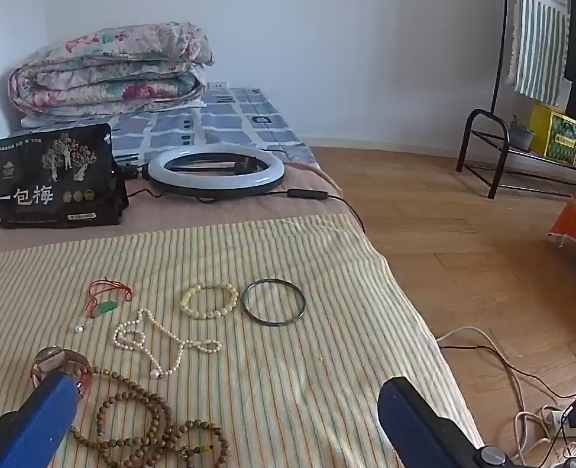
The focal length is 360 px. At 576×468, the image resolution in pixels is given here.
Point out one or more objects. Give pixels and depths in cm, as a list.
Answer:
- bed [281,449]: 24.9 cm

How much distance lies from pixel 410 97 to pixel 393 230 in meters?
1.015

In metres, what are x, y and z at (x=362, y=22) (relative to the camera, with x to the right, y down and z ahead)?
(0.418, -1.064, 1.600)

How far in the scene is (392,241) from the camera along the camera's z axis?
1.194 metres

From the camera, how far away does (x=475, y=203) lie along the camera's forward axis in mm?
1543

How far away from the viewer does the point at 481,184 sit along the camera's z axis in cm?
175.6

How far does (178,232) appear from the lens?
494mm

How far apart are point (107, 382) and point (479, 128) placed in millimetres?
2155

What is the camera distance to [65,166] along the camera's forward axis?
1.538ft

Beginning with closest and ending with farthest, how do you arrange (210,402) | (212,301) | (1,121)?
(210,402)
(212,301)
(1,121)

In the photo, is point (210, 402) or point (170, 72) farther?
point (170, 72)

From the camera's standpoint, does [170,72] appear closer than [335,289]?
No

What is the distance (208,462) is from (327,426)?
0.333 feet

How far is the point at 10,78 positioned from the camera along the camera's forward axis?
913mm

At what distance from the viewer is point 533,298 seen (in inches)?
39.28

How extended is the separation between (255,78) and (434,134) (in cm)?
108.4

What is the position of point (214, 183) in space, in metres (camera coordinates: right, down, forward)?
(-0.115, -0.082, 0.569)

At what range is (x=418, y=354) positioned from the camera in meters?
0.354
